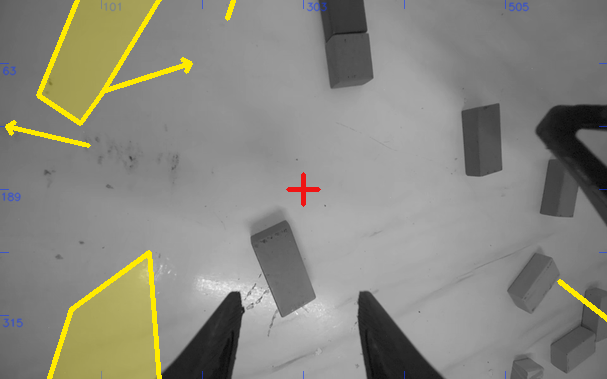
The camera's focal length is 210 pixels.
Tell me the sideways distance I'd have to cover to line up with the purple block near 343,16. Right: 3.0 cm.
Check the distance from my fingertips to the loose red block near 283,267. Approx. 6.0 cm.
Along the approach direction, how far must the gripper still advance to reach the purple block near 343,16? Approx. 12.1 cm.
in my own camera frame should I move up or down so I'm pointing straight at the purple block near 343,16 Up.
